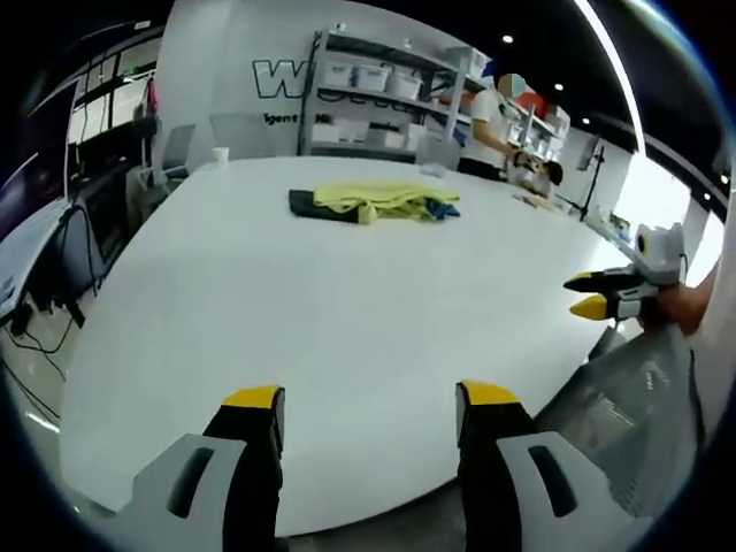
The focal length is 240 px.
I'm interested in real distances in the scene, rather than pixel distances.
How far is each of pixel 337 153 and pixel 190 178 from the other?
2.015m

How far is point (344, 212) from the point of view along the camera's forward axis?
469 millimetres

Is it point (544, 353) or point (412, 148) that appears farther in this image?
point (412, 148)

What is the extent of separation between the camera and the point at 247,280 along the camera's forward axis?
11.28 inches

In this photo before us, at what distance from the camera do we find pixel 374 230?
453 mm

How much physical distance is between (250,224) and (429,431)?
0.423 meters

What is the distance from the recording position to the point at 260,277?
11.56 inches

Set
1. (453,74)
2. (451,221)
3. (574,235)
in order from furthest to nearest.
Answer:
(453,74)
(574,235)
(451,221)

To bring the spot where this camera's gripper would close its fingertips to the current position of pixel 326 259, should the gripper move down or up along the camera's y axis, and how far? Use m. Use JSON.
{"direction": "up", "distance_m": 0.074}

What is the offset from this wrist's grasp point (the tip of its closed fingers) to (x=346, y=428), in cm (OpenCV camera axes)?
(-1.8, 7.1, 4.2)

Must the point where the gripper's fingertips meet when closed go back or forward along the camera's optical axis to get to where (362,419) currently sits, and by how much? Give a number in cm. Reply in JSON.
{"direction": "forward", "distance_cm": 5.1}

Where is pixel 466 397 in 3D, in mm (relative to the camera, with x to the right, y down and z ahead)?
(39, 51, 88)

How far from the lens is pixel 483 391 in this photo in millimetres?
90

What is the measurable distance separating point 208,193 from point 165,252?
296mm

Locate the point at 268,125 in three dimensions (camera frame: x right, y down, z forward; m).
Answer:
(-1.087, -1.566, 2.040)

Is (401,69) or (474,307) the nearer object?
(474,307)

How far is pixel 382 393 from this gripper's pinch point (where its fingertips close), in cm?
9.2

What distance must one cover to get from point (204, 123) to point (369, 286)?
2.611 metres

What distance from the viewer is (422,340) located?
0.255 metres

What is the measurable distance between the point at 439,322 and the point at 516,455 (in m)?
0.237

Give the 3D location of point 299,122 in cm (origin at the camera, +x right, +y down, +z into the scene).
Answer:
(-77.9, -163.7, 216.0)

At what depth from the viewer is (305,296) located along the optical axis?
0.924ft

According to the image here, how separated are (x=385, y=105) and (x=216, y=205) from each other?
2.741 meters

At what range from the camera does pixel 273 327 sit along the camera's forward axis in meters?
0.236

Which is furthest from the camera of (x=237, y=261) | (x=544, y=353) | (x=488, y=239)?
(x=488, y=239)

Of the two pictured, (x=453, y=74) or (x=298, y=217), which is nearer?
(x=298, y=217)

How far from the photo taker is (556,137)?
10.365 feet
